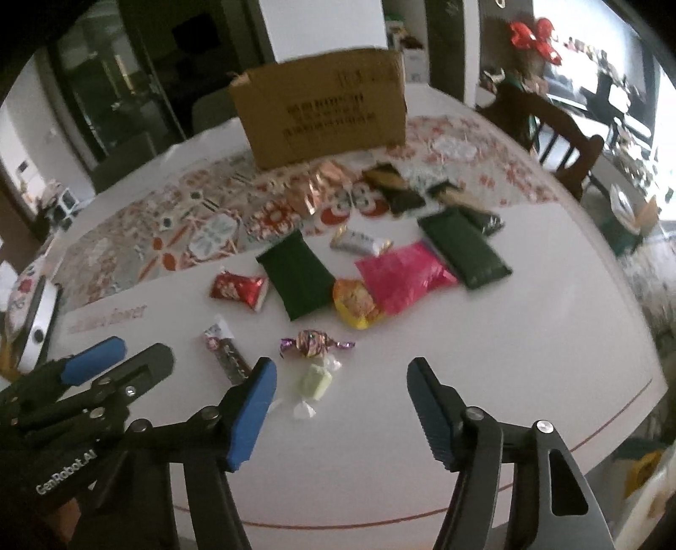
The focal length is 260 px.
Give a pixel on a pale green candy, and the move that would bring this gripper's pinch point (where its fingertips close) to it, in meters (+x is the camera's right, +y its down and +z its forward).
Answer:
[315, 381], offset (-0.020, 0.028, 0.049)

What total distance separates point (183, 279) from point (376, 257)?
22.4 cm

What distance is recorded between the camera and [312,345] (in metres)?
0.187

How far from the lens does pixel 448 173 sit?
0.971 feet

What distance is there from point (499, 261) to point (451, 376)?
114 millimetres

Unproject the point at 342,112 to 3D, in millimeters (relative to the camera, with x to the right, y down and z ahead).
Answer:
(1, -242, 292)

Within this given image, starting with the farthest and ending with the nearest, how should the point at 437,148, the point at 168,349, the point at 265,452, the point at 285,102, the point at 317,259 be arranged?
1. the point at 437,148
2. the point at 285,102
3. the point at 317,259
4. the point at 265,452
5. the point at 168,349

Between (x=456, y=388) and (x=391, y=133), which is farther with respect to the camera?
(x=391, y=133)

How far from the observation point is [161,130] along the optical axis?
3.741ft

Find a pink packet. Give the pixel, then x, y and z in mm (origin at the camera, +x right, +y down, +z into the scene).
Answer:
(404, 275), at (47, -12, 195)

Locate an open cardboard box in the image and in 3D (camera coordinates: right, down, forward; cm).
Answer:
[325, 112], at (-2.2, -24.0, 29.1)

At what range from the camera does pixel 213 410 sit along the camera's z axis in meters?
0.074

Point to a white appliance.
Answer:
[36,322]

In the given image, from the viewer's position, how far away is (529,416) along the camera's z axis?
0.460ft

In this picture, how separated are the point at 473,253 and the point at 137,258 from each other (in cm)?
45.3

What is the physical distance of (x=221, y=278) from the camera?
0.232 metres

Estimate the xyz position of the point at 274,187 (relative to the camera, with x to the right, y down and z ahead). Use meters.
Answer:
(-0.092, -0.143, 0.330)

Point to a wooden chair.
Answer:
(550,115)

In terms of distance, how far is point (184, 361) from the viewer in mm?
209

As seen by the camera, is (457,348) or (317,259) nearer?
(457,348)

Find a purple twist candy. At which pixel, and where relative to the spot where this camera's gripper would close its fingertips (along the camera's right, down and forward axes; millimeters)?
(315, 342), offset (-21, 0, 58)

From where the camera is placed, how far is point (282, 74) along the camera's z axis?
233 mm

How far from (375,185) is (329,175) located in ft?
0.202
